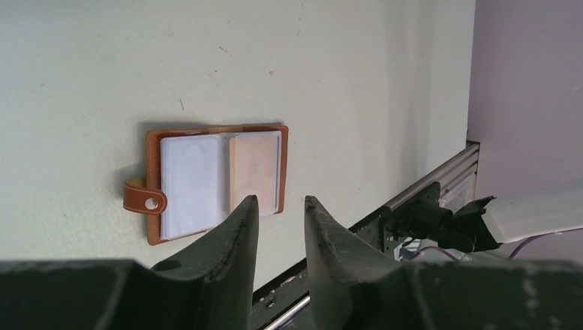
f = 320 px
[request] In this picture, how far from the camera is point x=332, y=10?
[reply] Looks like 38.4 cm.
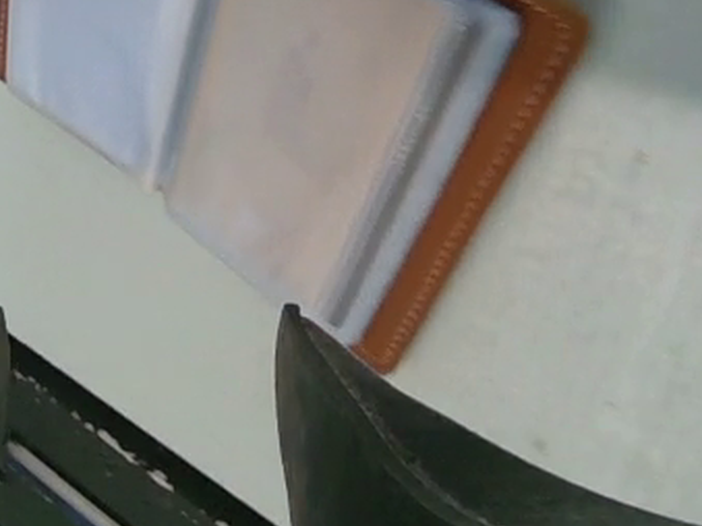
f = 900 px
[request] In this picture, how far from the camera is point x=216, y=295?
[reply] Looks like 26.9 cm.
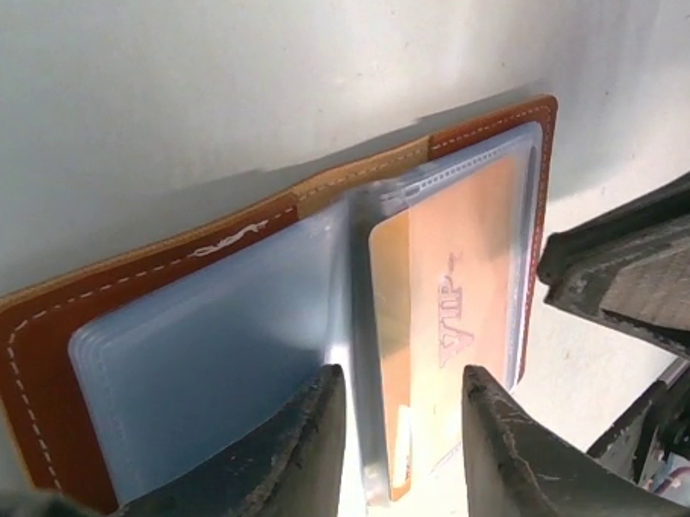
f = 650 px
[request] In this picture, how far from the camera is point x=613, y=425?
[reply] Looks like 39.1 cm.
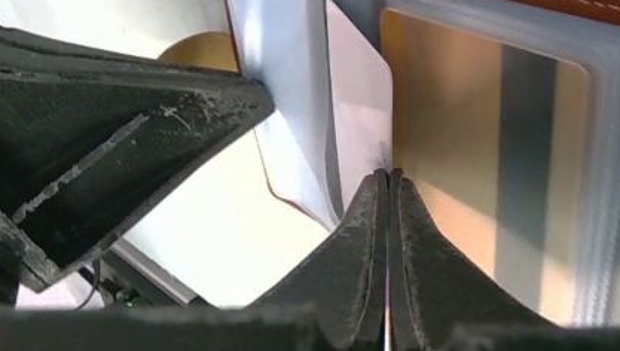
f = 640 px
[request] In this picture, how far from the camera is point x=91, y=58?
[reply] Looks like 19.5 cm.
